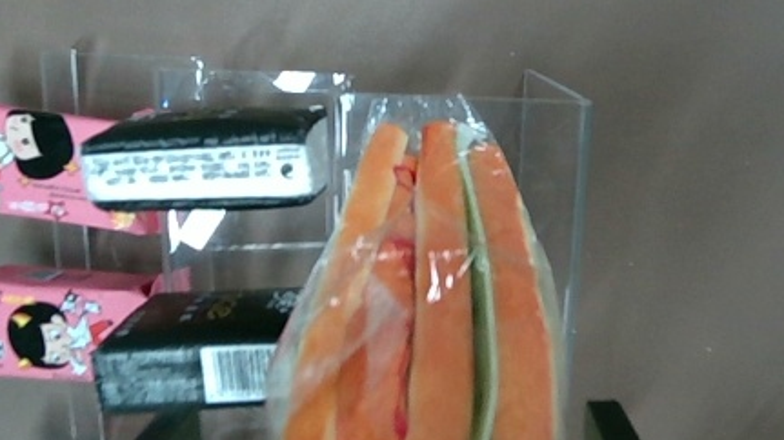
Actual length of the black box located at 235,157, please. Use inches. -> 3.1 inches.
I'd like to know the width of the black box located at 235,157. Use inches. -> 1.3 inches.
